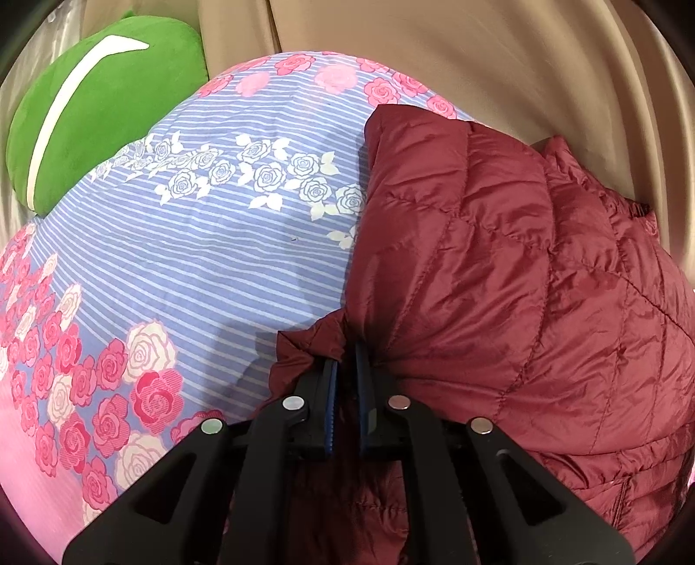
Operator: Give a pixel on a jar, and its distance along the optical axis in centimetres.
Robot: This image doesn't seem to have a jar in it.
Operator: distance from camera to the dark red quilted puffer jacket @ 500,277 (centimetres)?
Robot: Its depth is about 9.7 cm.
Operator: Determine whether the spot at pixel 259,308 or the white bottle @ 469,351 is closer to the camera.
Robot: I can't tell, because I don't see any white bottle.
